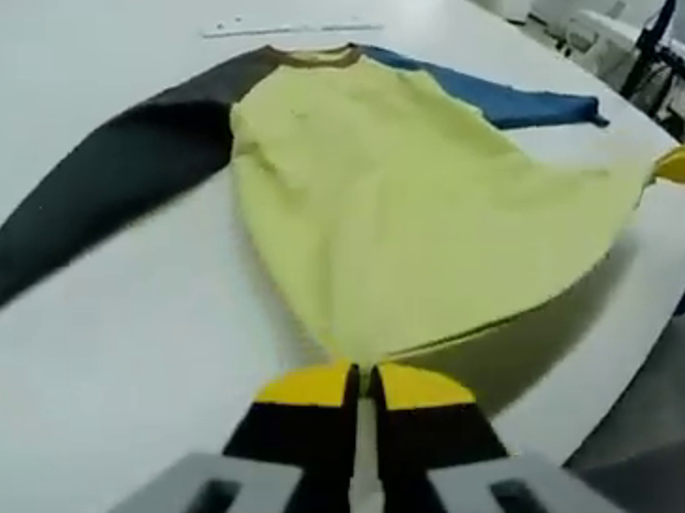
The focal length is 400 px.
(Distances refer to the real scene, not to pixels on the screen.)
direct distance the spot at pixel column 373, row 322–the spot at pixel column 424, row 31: 59.1 centimetres
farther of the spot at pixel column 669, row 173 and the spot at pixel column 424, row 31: the spot at pixel column 424, row 31
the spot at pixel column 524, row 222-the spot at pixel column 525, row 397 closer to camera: the spot at pixel column 525, row 397
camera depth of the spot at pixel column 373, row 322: 19.3 centimetres
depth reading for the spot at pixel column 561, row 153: 40.1 centimetres
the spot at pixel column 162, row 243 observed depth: 24.0 centimetres
